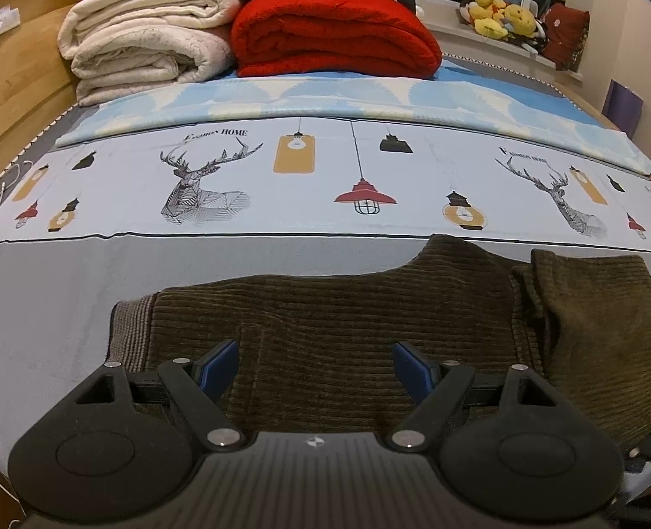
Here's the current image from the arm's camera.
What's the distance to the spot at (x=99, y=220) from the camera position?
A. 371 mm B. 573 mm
A. 371 mm
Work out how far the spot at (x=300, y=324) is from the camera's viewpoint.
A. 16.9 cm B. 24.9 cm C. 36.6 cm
B. 24.9 cm
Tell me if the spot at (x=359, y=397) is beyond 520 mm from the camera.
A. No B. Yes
A. No
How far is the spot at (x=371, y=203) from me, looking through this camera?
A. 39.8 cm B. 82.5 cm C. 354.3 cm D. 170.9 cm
A. 39.8 cm
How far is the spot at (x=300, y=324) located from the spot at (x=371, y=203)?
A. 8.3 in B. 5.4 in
A. 8.3 in
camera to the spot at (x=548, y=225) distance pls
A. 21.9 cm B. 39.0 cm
B. 39.0 cm
